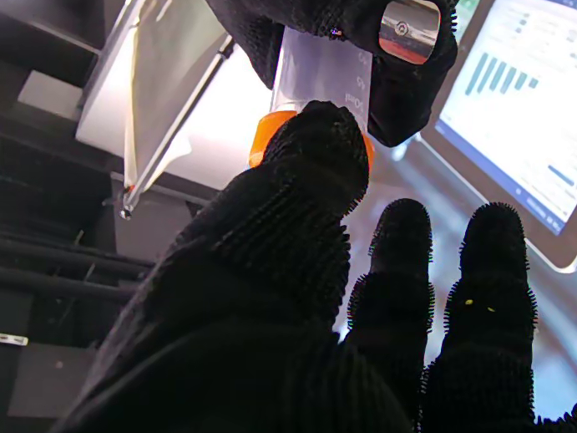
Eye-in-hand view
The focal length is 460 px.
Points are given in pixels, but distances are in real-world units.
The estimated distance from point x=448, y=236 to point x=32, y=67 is 167 in.
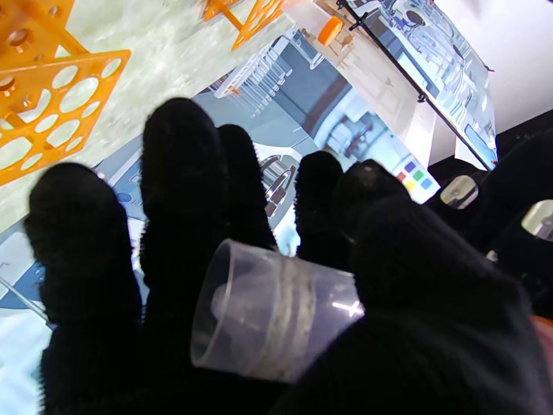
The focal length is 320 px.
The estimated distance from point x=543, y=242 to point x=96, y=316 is 7 in.
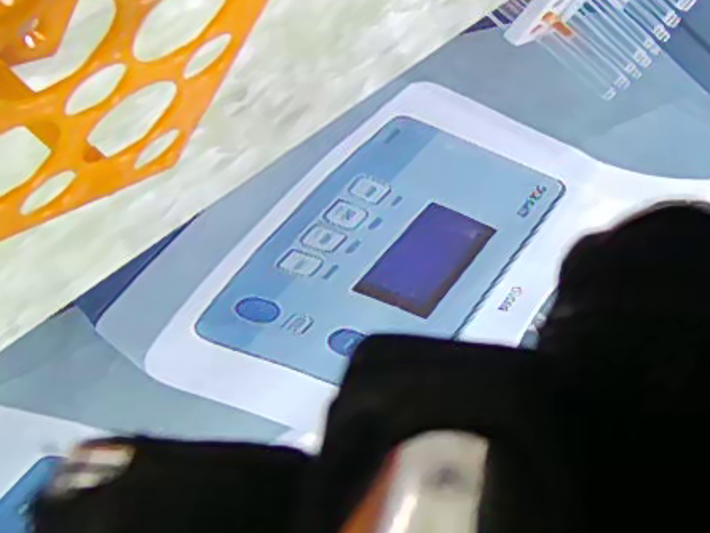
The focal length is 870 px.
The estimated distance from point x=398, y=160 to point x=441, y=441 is 30 in.
